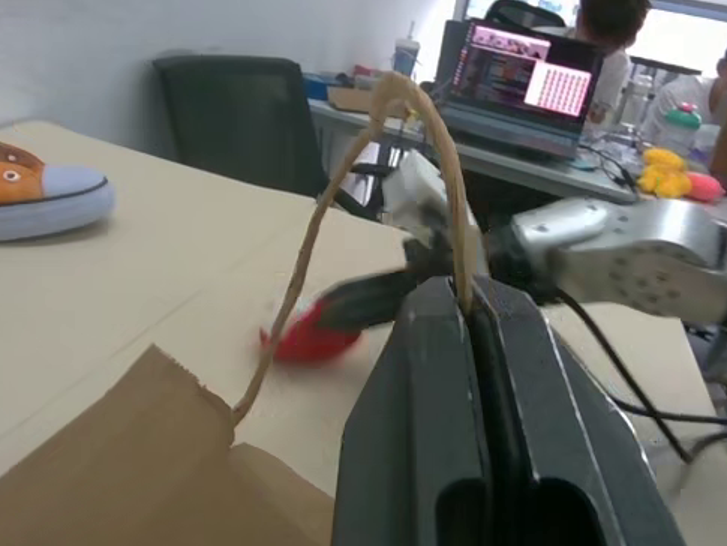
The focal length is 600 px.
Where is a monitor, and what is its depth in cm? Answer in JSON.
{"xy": [523, 83], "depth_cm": 135.8}
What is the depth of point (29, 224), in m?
0.52
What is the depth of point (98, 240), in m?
0.56
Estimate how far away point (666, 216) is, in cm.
34.8
